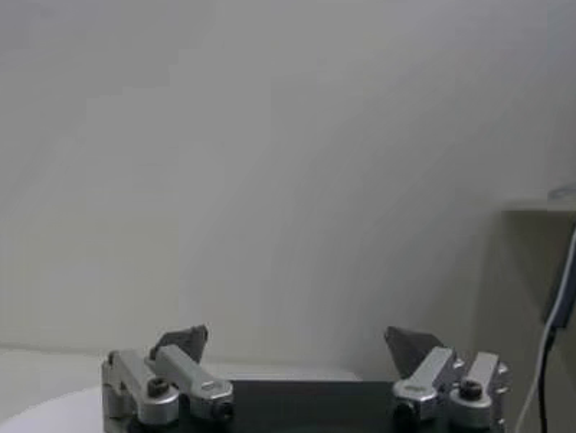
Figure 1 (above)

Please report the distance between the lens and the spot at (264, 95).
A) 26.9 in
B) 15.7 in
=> A
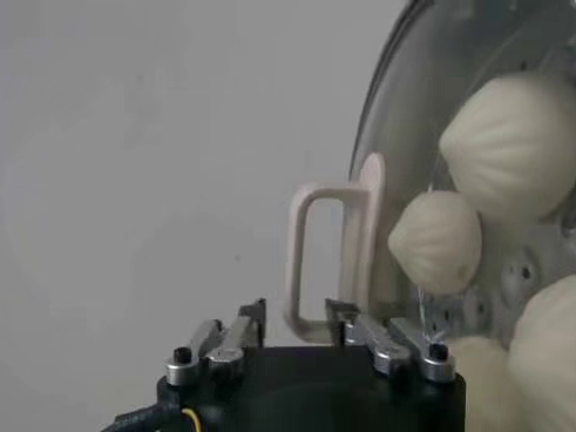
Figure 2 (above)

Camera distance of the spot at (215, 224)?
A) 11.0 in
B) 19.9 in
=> B
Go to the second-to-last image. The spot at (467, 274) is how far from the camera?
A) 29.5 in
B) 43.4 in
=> A
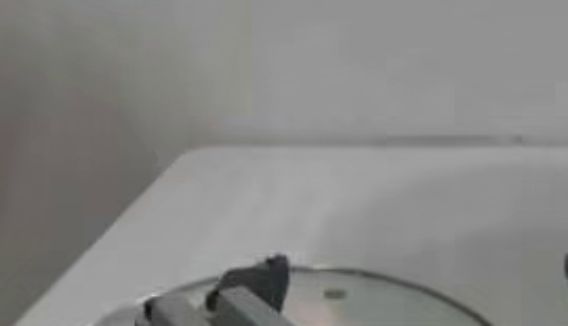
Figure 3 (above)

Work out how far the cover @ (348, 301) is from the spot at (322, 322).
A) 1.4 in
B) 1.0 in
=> B
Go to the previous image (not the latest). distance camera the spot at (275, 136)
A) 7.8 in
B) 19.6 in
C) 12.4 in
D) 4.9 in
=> B
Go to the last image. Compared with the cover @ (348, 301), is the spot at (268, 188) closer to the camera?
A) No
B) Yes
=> A
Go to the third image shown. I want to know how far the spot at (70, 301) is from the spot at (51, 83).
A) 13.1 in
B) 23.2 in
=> A
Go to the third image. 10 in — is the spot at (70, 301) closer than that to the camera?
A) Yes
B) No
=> B
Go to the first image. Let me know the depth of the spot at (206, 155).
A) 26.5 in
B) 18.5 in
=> A
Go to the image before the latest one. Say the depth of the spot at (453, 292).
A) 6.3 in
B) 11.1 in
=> B
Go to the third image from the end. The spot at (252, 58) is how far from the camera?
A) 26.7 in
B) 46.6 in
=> A
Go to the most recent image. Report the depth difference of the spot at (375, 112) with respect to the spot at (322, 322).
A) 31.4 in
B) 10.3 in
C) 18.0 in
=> B
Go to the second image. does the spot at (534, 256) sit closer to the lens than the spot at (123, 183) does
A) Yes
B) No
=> A
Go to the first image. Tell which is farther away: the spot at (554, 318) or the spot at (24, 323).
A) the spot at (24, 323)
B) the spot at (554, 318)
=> A
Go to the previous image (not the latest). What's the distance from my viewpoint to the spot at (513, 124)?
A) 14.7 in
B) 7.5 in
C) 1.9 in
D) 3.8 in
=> B
